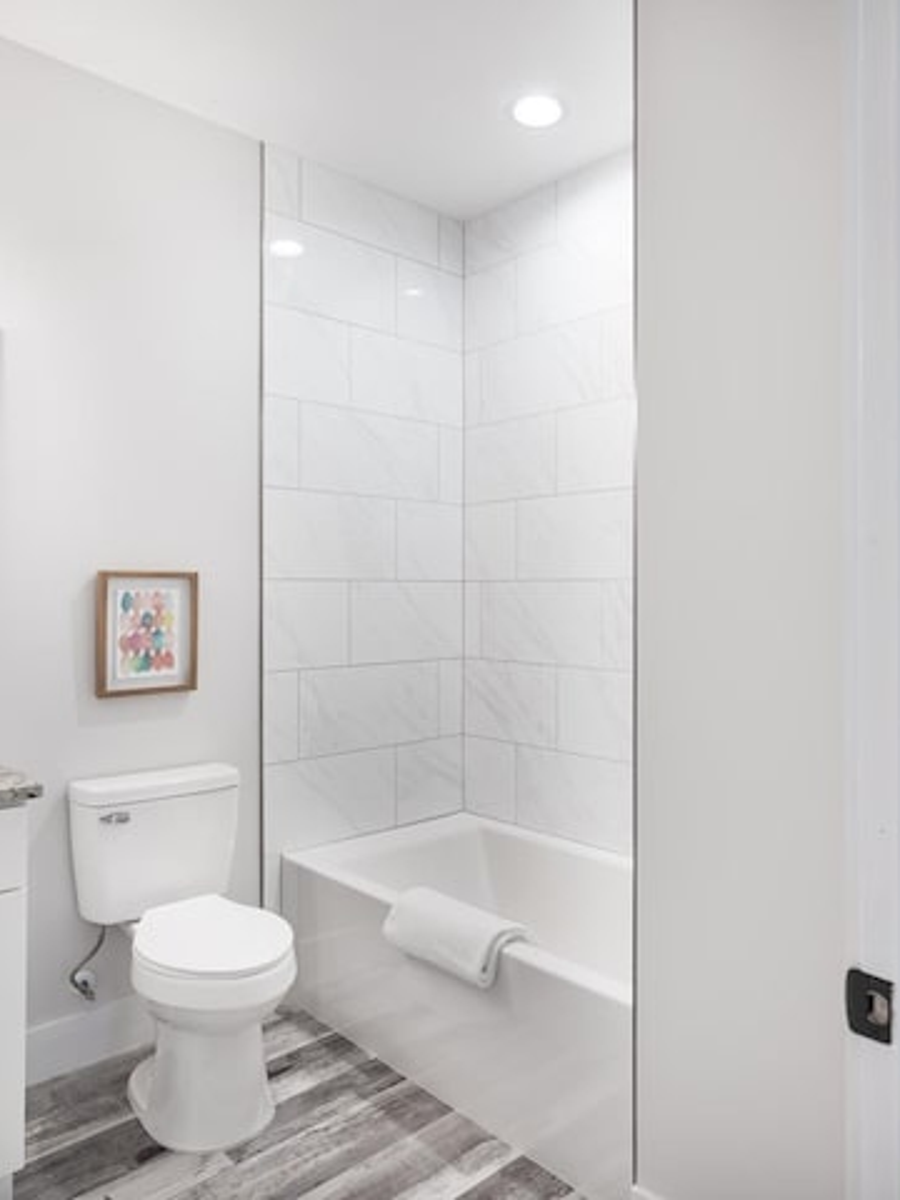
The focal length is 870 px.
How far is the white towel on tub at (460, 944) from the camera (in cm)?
218.9
